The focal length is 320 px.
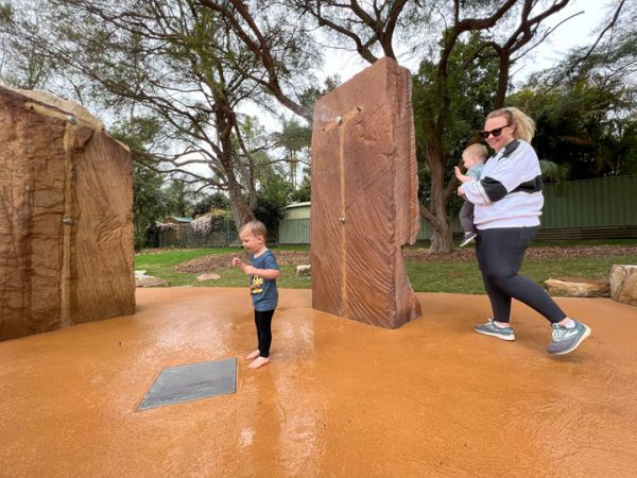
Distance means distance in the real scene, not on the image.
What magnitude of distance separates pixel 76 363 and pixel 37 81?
30.6ft

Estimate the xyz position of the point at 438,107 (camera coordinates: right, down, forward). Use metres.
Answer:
(2.73, -2.97, 7.29)

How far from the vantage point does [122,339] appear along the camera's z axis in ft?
8.39

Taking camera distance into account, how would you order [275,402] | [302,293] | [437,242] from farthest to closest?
[437,242], [302,293], [275,402]

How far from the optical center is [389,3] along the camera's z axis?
7172 millimetres

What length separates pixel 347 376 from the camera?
5.83ft

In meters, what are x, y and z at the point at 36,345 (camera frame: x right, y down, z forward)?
(-2.13, 0.80, 2.43)

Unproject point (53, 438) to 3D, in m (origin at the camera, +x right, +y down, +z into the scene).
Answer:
(-1.04, 0.78, 1.27)

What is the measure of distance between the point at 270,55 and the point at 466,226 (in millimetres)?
6220

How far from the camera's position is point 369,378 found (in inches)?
68.6

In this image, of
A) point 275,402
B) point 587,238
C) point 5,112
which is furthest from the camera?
point 587,238

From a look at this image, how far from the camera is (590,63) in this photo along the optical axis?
7.75 metres

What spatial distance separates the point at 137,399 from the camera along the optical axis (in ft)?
5.16

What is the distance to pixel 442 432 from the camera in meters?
1.25

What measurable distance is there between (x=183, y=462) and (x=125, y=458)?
8.6 inches

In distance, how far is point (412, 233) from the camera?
275 centimetres

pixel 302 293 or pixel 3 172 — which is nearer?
pixel 3 172

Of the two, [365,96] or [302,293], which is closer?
[365,96]

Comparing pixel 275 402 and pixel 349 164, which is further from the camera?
pixel 349 164

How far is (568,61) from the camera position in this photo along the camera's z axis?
8086 mm

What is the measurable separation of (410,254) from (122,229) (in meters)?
7.51

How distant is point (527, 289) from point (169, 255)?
40.0ft

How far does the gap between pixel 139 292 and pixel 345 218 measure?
3689 mm
